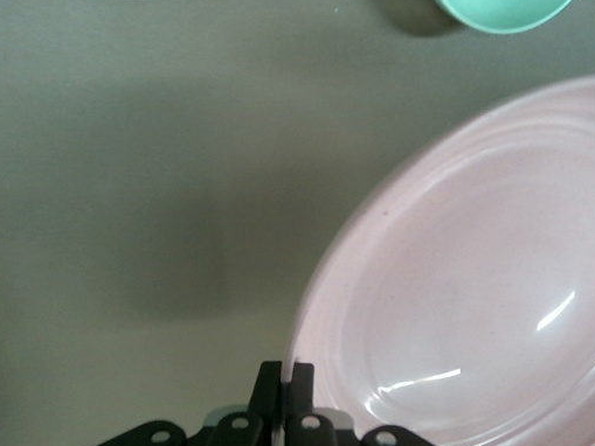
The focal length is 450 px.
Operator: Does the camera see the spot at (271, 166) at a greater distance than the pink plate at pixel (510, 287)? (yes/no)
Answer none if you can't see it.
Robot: Yes.
